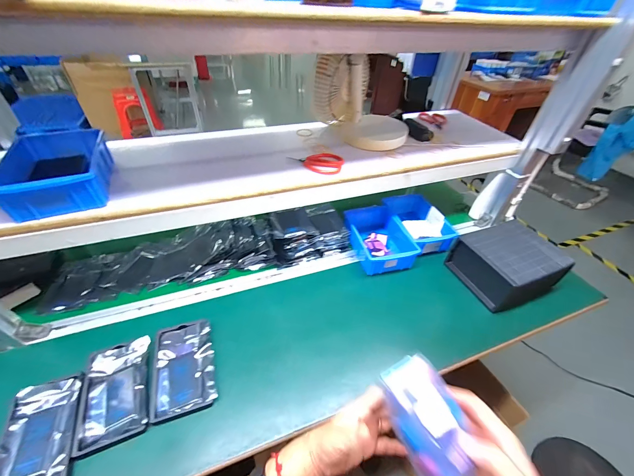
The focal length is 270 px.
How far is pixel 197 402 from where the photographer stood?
443mm

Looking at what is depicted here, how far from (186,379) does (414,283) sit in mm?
530

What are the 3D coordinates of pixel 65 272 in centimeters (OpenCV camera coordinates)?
(-56.9, 7.9, 61.7)

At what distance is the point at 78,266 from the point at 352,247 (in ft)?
2.154

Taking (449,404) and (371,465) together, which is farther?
(371,465)

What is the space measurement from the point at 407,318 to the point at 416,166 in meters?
0.356

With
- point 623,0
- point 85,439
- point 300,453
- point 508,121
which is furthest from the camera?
point 508,121

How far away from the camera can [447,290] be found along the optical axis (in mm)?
659

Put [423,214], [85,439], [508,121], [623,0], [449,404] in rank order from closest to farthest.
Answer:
[449,404]
[85,439]
[623,0]
[423,214]
[508,121]

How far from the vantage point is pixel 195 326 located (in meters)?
0.527

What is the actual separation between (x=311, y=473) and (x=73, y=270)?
0.660 meters

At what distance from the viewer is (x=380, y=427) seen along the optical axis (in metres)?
0.377

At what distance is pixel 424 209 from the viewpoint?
0.817m

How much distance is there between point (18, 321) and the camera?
0.500 m

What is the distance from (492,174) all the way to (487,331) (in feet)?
1.423

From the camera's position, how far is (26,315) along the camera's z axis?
52.6cm

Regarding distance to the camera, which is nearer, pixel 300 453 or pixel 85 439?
pixel 300 453

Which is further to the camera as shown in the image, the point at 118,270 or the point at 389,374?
the point at 118,270

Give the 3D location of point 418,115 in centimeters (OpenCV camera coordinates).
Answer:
(31.5, -38.0, 84.1)

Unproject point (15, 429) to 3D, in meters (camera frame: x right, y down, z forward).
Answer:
(-0.446, 0.283, 0.402)

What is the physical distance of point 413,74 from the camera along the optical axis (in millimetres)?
866

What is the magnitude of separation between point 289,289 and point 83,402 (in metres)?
0.390

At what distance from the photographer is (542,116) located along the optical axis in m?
0.626
